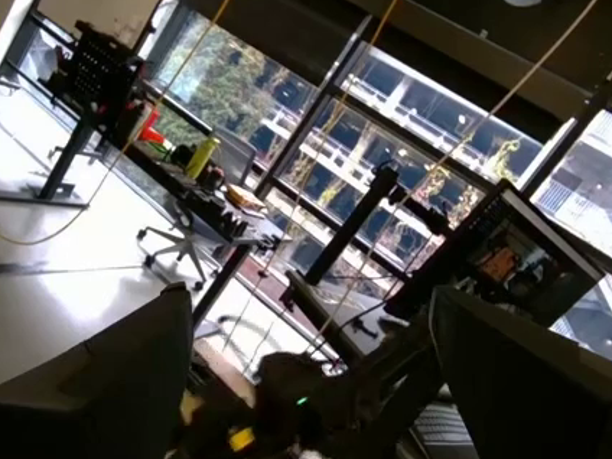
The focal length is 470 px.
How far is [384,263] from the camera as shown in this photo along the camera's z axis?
3.412 metres

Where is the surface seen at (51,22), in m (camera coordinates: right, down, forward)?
(-2.326, -1.893, 4.034)

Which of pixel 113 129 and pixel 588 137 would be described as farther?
pixel 588 137

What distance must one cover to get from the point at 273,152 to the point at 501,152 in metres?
1.663

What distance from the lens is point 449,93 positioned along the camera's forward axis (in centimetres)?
338.1

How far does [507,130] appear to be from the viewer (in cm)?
331.2

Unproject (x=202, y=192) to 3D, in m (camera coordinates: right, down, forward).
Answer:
(-0.526, -0.187, 2.334)

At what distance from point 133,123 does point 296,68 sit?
1.652m

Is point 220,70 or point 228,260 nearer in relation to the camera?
point 228,260

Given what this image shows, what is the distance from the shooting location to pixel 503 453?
0.269 feet

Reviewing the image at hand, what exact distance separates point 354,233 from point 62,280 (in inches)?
72.53

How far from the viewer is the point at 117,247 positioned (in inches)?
123.25

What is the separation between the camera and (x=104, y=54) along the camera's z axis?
223.4cm

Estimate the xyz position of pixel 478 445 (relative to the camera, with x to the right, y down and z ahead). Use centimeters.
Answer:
(3.2, 4.0, 9.0)

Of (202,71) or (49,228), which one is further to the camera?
(202,71)

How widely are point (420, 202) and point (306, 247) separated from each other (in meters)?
2.325

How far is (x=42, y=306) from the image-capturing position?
2154 mm

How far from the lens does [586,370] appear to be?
70 mm

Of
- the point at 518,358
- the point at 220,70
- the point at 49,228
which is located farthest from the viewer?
the point at 220,70

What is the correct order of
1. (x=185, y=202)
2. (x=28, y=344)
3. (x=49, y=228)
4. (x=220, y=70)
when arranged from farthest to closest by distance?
1. (x=220, y=70)
2. (x=49, y=228)
3. (x=185, y=202)
4. (x=28, y=344)

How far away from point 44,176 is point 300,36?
2226 mm

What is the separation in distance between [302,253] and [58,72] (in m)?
2.070

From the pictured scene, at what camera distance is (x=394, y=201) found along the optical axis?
1.331m
